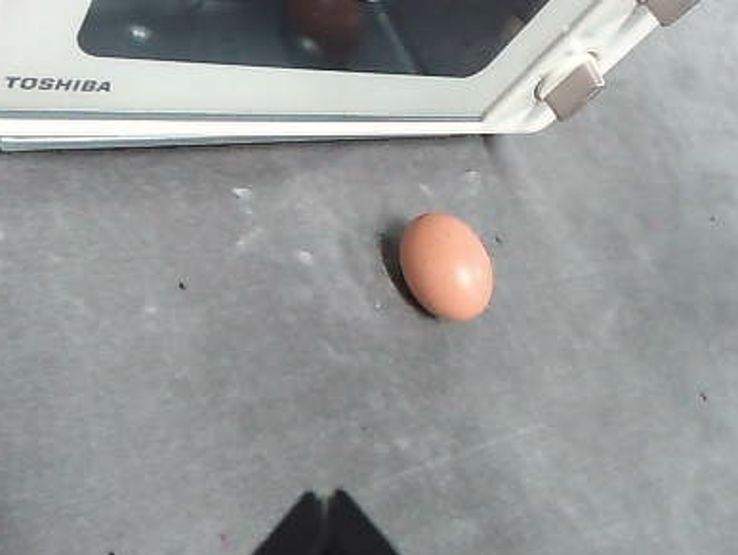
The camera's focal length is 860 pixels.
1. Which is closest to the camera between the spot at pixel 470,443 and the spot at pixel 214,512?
The spot at pixel 214,512
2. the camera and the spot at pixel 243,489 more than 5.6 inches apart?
Yes
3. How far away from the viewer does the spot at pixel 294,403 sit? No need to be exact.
15 inches
